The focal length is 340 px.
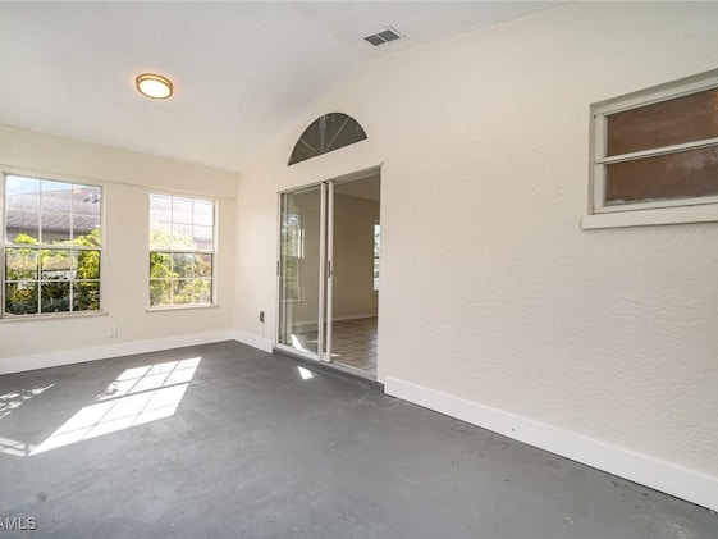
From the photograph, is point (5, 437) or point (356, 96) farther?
point (356, 96)

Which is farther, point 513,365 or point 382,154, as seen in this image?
point 382,154

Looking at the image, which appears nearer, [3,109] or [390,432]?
[390,432]

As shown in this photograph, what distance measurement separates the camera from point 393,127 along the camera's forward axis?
10.6 feet

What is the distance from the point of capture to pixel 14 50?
2715 millimetres

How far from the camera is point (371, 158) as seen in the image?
341 centimetres

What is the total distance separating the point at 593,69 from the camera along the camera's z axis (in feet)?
6.99

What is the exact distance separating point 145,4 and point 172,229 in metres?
3.02

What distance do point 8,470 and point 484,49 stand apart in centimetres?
422

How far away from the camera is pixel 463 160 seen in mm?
2734

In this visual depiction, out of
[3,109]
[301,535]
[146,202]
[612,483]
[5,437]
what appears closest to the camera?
[301,535]

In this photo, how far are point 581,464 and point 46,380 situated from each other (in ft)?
15.7

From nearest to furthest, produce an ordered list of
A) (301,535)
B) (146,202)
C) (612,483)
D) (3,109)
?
(301,535) < (612,483) < (3,109) < (146,202)

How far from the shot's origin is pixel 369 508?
1718 millimetres

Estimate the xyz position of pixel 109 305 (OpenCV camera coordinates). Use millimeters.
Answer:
(-3193, 457, 4326)

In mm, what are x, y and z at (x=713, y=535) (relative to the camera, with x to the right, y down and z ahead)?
(1651, 1239, 1581)

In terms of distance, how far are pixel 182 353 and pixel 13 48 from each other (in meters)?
3.46

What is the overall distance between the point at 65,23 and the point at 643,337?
14.7ft

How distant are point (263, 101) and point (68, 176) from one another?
251 cm

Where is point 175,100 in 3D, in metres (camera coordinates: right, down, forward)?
(-1.92, -1.78, 3.55)

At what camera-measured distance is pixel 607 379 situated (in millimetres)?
2079

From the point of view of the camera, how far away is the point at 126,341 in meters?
4.46

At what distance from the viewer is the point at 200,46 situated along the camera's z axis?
2.88 meters
